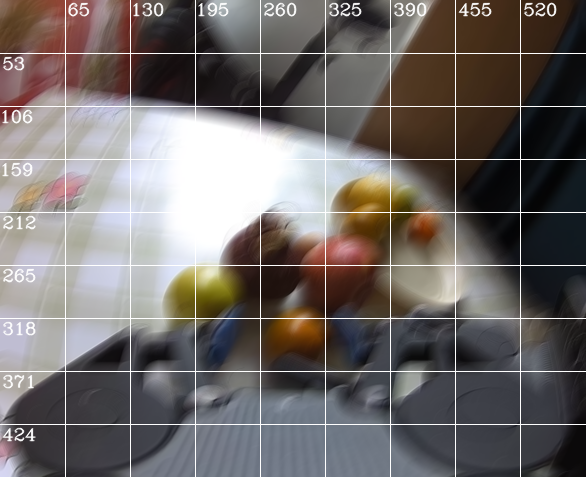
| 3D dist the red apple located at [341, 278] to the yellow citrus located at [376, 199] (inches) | 5.5 |
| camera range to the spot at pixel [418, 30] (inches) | 18.6 |
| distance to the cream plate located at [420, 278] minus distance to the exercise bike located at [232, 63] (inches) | -18.5 |
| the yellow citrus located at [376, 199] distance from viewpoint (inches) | 12.1 |
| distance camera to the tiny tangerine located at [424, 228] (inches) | 13.9 |
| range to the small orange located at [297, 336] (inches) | 6.6 |
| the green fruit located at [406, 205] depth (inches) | 13.7 |
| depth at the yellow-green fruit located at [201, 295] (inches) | 6.2 |
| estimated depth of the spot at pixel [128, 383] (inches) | 2.3 |
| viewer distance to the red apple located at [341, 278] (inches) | 7.9 |
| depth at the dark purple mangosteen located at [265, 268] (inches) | 7.4 |
